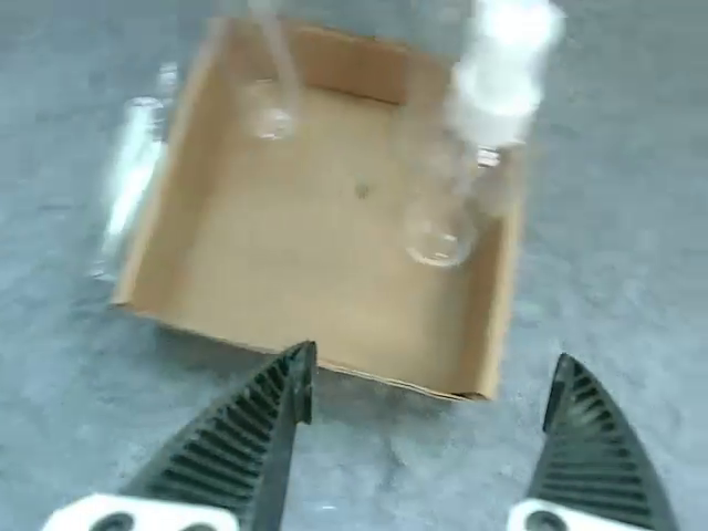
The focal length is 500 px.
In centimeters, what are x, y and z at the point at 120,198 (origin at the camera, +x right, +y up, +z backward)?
(-12.4, 3.4, -25.2)

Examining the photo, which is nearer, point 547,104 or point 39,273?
point 39,273

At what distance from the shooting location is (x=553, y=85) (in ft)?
0.93

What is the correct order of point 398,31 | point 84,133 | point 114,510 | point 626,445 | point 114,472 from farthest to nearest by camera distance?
point 398,31 > point 84,133 > point 114,472 > point 626,445 > point 114,510

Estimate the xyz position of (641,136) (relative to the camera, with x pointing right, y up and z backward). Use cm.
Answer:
(15.1, 7.1, -27.5)

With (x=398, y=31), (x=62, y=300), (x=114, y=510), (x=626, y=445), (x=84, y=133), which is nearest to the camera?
(x=114, y=510)

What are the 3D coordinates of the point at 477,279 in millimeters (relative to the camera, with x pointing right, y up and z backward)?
(54, -6, -241)

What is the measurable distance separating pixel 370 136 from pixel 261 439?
8.02 inches

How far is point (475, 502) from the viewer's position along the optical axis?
0.712 ft

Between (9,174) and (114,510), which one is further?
(9,174)

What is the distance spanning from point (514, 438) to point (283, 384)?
156 millimetres

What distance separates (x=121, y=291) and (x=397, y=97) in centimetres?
16.4

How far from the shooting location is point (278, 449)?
0.09 meters

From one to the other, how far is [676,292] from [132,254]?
253mm

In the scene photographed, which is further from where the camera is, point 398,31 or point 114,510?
point 398,31

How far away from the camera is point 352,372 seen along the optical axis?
20.5cm

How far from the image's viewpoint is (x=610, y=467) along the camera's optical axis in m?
0.09

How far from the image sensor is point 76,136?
26.1 cm

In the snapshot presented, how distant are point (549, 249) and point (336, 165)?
0.385ft

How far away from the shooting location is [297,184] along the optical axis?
258mm

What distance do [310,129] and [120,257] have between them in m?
0.12

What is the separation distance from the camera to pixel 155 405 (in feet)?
0.73

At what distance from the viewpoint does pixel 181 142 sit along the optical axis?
0.22 metres
